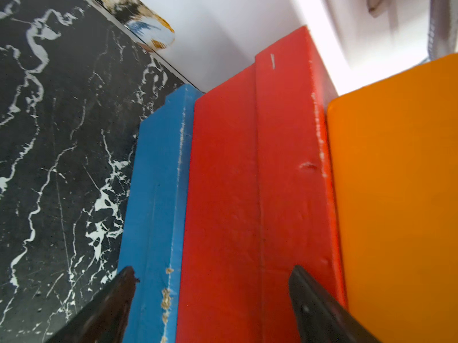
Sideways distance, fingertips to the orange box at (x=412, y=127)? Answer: right: 8.2 centimeters
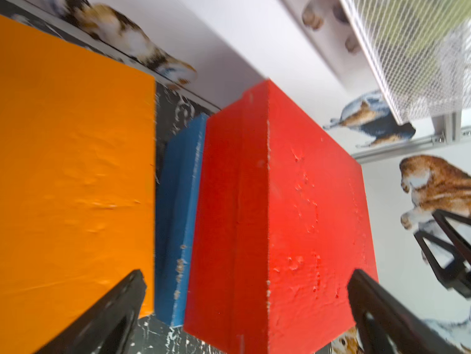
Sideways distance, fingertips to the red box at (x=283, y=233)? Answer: right: 3.2 centimeters
